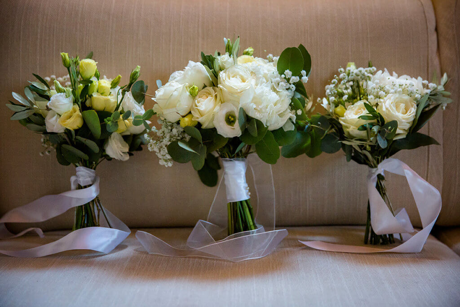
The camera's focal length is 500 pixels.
[request] will need to grip the white rose near (399, 111), how wide is it
[reply] The white rose near (399, 111): about 6.6 cm.
[request] In the real world, how wide is the bouquet stem near (369, 227)?
[reply] roughly 4.6 cm
[request] For a two-finger grasp, how wide is the floral bouquet near (231, 117)?
[reply] I'd say 25.6 cm.
[request] Say the depth of the bouquet stem near (369, 227).
[reply] Approximately 89.0 cm.
